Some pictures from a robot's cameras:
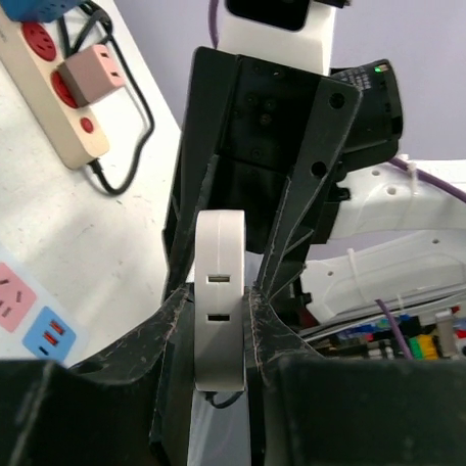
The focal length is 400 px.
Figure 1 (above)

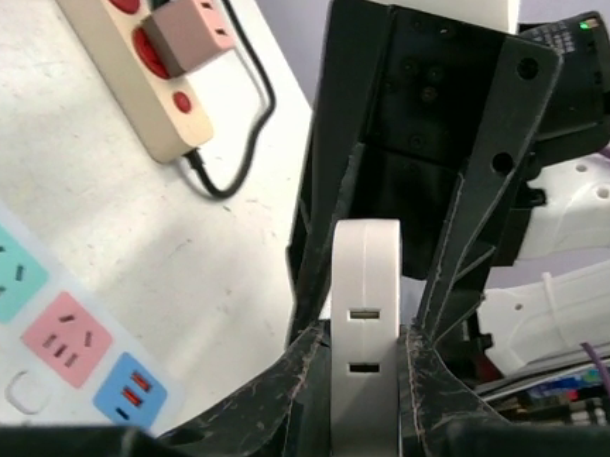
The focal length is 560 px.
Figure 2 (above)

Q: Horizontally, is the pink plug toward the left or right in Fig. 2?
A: Left.
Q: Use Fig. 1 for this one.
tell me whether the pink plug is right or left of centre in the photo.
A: Left.
